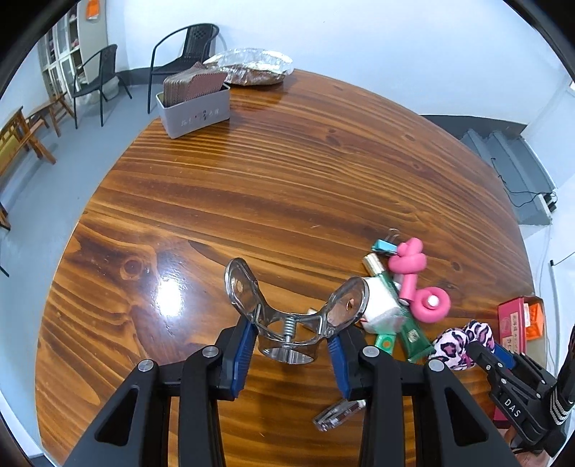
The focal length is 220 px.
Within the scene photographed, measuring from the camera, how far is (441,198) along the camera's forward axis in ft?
1.072

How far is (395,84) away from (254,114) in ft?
5.272

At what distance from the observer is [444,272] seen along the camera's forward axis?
0.258 meters

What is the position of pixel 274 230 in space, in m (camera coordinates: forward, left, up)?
(0.236, 0.018, 0.024)

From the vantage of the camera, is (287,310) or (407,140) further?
(407,140)

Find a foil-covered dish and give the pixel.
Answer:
(251, 66)

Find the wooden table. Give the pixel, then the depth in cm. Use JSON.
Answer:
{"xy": [287, 172], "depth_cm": 27.5}

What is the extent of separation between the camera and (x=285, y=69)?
375 millimetres

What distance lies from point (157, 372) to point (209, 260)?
0.156m

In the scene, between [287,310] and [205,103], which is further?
[205,103]

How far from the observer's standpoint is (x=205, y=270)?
0.669 feet

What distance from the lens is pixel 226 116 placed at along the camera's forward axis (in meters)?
0.303

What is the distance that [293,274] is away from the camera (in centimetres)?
21.9

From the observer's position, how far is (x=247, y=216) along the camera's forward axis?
0.778ft

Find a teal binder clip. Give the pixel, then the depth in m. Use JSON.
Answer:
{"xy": [384, 246], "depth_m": 0.234}

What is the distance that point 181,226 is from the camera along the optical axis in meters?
0.219

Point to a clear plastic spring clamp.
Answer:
(289, 329)

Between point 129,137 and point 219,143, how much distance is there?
160.4 centimetres

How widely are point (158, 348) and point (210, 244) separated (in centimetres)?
11.7

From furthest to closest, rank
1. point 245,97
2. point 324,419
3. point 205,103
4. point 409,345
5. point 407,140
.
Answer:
point 407,140 → point 245,97 → point 205,103 → point 409,345 → point 324,419

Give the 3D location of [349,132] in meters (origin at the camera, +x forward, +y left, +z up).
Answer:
(0.348, -0.105, 0.216)
